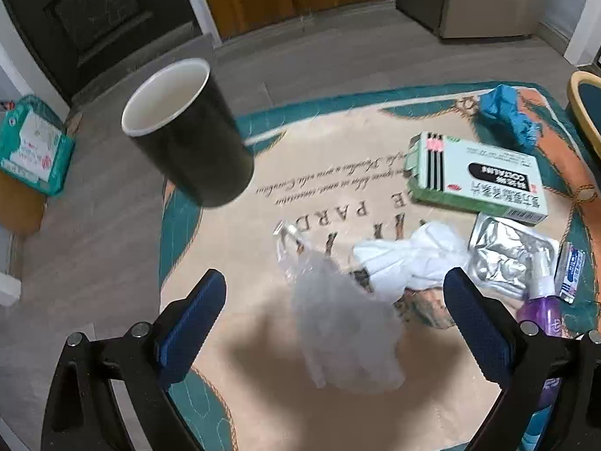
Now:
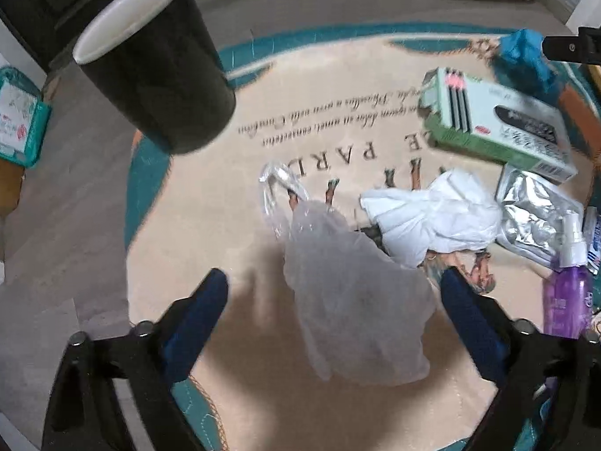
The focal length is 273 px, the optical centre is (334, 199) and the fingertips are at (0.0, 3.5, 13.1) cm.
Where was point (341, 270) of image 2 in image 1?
[335, 303]
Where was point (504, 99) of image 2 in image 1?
[478, 156]
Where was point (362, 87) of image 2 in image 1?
[357, 153]
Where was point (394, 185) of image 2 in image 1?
[381, 236]
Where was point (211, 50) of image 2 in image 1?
[232, 120]
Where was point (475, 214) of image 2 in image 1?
[444, 258]
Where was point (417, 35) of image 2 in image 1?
[406, 101]
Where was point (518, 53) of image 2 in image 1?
[496, 109]
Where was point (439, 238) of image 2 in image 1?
[415, 278]
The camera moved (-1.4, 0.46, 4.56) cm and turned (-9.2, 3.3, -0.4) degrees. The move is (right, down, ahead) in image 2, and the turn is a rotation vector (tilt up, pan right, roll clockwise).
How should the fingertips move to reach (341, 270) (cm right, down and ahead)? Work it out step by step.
In image 1: (335, 303)
Lens distortion: small
Corrected for the turn = (335, 303) rotated by (9.2, -3.3, 0.4) degrees = (319, 255)
Disparity in x = 319 - 341 = -22 px
Pixels from centre = 319 - 334 = -15 px
Depth = (focal length * move right - pixels from centre * move ahead) / disparity = (273 * (-1.4) - (-15) * 4.56) / (-22) = (-382.2 - (-68.4)) / (-22) = -313.8 / (-22) = 14.3 cm
Right of the camera = (x - centre x) * depth / focal length = (341 - 334) * 14.3 / 273 = 0.4 cm
Down from the camera = (y - centre y) * depth / focal length = (270 - 199) * 14.3 / 273 = 3.7 cm
From the fingertips = (right, down, depth) - fingertips = (0.4, 3.7, 14.3) - (0.0, 3.5, 13.1) = (0.4, 0.2, 1.2) cm
Between the fingers? maybe
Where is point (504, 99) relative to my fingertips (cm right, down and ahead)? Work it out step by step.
In image 1: (478, 156)
Lens distortion: too large to triangulate
Estimated depth ~ 17.4 cm
Right of the camera ~ 13.3 cm
Down from the camera ~ -7.8 cm
From the fingertips = (right, down, depth) - fingertips = (13.3, -7.8, 17.4) - (0.0, 3.5, 13.1) = (13.3, -11.3, 4.3) cm
Between the fingers? no
